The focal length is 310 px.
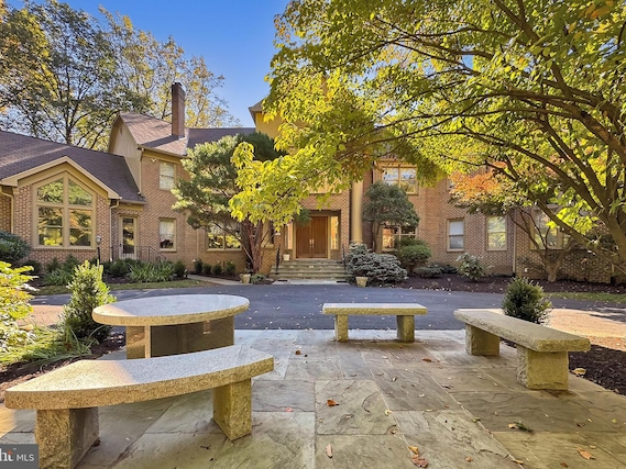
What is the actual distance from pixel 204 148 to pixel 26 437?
11576mm

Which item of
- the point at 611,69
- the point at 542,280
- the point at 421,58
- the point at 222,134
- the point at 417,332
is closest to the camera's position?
the point at 611,69

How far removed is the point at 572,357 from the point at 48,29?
28017mm

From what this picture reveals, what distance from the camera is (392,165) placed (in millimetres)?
14952

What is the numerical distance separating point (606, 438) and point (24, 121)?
28.1m

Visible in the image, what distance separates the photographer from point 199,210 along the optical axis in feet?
41.4

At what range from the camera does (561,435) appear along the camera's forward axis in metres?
2.33

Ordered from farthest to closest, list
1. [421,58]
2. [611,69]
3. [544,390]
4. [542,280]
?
1. [542,280]
2. [421,58]
3. [544,390]
4. [611,69]

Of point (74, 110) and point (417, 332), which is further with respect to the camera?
point (74, 110)

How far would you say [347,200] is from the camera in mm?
15684

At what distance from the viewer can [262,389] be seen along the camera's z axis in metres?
3.11

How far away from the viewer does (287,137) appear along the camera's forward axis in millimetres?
3951

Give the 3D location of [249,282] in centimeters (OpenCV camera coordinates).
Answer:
(-266, 203, 1287)

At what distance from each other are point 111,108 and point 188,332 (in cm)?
2296

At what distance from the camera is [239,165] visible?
3.58m

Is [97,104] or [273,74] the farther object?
[97,104]

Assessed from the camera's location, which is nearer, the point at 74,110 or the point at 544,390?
the point at 544,390

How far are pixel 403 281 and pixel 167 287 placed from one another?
9.25m

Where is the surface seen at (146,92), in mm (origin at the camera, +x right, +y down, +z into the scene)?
(-12249, -10484, 22732)

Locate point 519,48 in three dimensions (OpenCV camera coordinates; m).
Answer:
(1.90, -1.71, 2.81)

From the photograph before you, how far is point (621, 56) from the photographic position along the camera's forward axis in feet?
7.69

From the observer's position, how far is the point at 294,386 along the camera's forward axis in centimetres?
317

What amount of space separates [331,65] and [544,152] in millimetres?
3578
